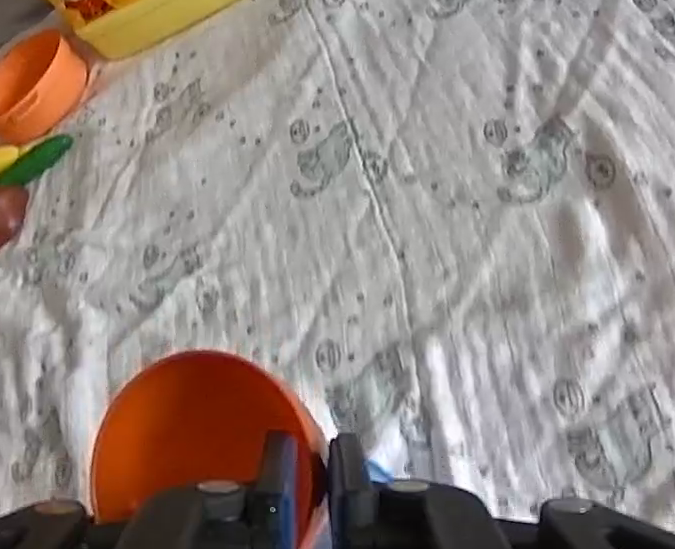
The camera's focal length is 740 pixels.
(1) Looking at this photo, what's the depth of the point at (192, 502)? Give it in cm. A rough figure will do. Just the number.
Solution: 9
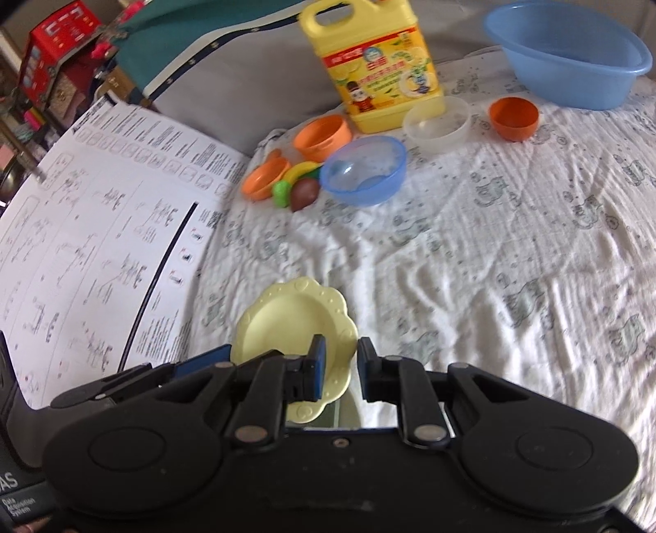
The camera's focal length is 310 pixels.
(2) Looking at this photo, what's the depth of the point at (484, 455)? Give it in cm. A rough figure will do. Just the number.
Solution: 5
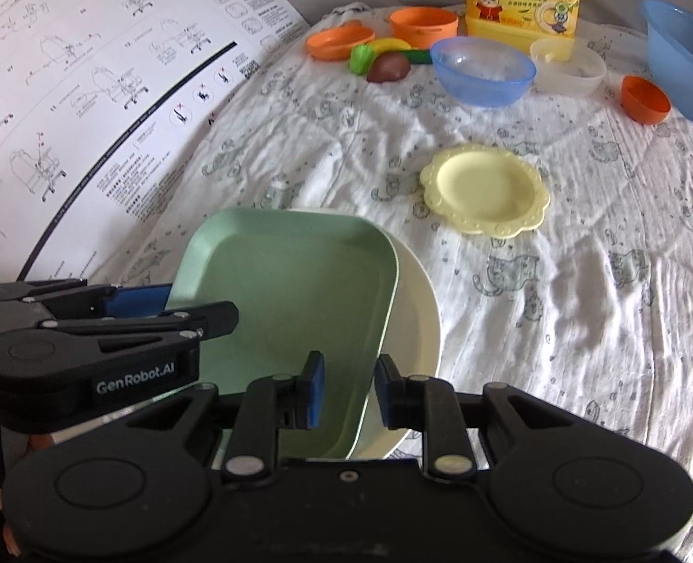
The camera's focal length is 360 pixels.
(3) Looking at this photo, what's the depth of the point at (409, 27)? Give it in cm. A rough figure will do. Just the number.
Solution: 35
